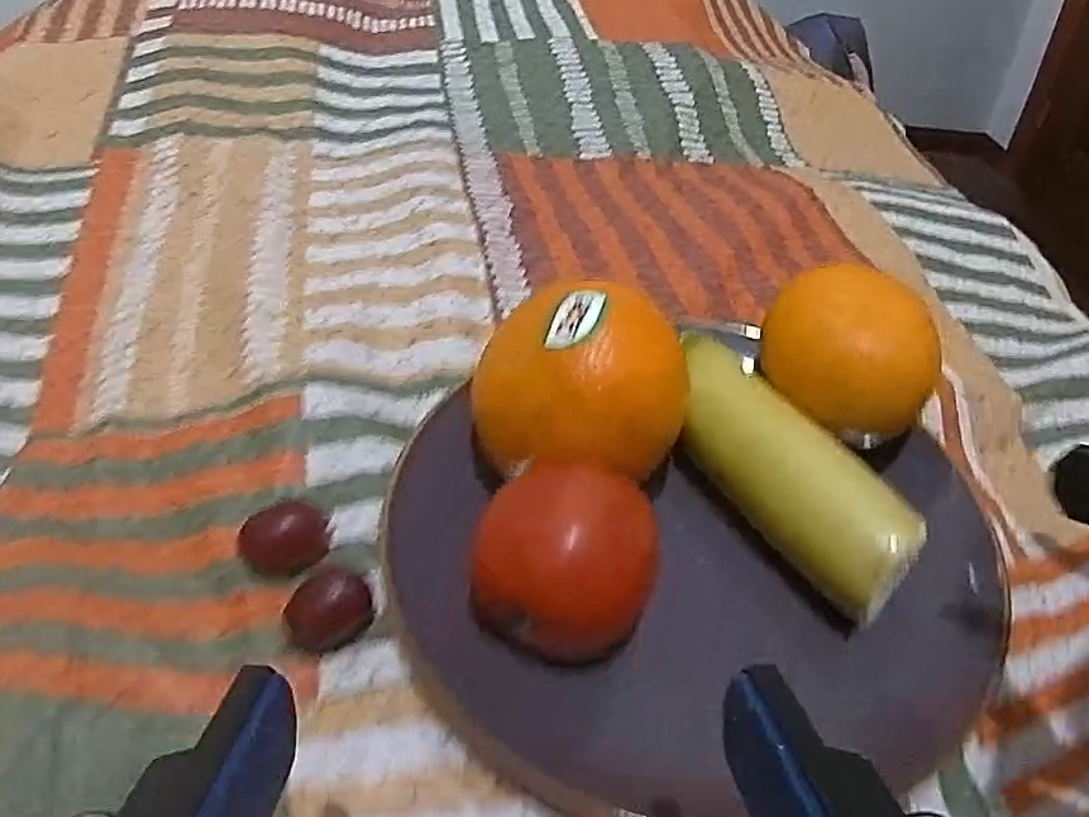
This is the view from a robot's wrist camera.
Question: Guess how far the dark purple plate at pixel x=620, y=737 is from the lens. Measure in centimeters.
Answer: It's roughly 19.1 centimeters from the lens.

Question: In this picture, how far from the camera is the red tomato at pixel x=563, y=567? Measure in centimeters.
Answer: Depth: 18.3 centimeters.

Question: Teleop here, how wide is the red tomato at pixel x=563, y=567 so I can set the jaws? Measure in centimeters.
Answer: I'd estimate 4.6 centimeters.

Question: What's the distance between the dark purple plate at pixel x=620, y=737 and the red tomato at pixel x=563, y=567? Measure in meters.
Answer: Best guess: 0.049 meters.

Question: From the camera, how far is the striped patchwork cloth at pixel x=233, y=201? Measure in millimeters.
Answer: I'd estimate 334 millimeters.

